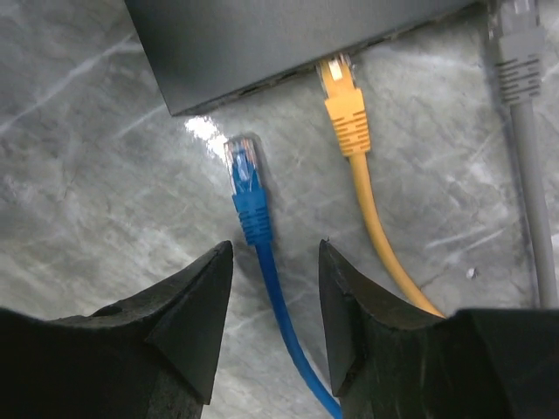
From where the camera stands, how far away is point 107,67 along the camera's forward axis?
0.465 feet

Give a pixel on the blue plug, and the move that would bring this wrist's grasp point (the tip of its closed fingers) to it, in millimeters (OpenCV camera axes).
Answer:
(245,179), offset (-11, -30, -13)

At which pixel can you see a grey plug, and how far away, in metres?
(520, 57), 0.108 metres

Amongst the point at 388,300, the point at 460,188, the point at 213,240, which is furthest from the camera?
the point at 213,240

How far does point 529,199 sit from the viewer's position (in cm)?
12.9

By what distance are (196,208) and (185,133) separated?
33 mm

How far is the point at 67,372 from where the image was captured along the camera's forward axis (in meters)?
0.045

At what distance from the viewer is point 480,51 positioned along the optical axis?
122 mm

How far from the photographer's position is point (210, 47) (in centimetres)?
11.0

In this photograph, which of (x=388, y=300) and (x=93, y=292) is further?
(x=93, y=292)

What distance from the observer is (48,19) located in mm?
139

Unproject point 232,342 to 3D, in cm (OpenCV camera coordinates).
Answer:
(-2.7, 6.7, 17.1)

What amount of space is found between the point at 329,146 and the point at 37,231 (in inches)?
5.86

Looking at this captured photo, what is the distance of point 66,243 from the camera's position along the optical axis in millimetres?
168

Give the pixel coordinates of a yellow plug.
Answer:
(342, 105)

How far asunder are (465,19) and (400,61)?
25 millimetres

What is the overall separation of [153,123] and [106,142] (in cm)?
2.5

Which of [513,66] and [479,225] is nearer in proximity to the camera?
[513,66]

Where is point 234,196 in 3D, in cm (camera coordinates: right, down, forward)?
(-2.1, -0.4, 13.9)

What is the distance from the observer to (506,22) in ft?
0.346
